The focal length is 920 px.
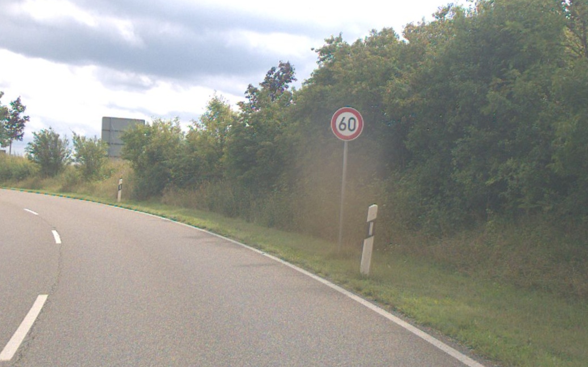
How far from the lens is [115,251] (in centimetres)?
1690

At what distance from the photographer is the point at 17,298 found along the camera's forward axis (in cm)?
1069

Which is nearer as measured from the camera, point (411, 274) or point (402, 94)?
point (411, 274)

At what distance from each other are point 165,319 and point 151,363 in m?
2.17

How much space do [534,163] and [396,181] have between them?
412 centimetres

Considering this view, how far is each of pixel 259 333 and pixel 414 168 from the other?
1321 centimetres

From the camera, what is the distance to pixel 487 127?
711 inches

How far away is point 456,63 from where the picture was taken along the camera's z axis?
18.2 meters

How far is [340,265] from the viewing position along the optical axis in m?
13.8

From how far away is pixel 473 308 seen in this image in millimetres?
10478

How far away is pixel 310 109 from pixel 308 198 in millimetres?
2342

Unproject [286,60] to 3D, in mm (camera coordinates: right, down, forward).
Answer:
(-371, -6158, 48325)

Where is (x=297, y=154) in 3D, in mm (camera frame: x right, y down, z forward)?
(106, -824, 27338)

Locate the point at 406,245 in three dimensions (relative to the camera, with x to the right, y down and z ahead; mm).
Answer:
(2183, 1145, 17975)

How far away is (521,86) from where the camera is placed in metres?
16.7

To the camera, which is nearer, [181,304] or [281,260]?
[181,304]

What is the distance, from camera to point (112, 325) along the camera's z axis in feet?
29.2

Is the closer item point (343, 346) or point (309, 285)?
point (343, 346)

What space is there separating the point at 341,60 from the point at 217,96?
1654 centimetres

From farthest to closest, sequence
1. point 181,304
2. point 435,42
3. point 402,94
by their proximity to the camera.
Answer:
point 435,42 > point 402,94 > point 181,304

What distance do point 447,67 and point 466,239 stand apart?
394cm

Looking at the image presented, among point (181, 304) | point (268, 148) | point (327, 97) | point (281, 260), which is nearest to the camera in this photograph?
point (181, 304)

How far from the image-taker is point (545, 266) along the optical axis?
1382cm
